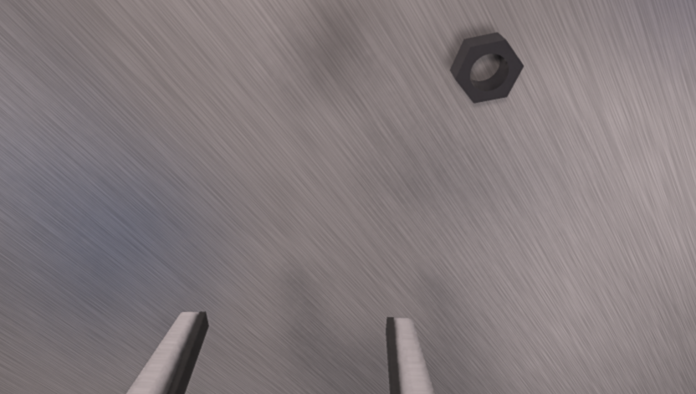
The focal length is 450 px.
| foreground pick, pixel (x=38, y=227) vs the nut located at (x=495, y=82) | The nut located at (x=495, y=82). |
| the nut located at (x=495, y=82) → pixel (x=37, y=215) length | 10.2 inches. |
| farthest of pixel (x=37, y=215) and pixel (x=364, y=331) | Pixel (x=364, y=331). |
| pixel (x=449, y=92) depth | 8.5 inches. |
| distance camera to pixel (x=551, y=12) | 7.7 inches. |
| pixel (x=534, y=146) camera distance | 9.1 inches. |
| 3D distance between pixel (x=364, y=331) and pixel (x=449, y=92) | 6.9 inches. |
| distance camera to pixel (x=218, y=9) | 7.7 inches. |
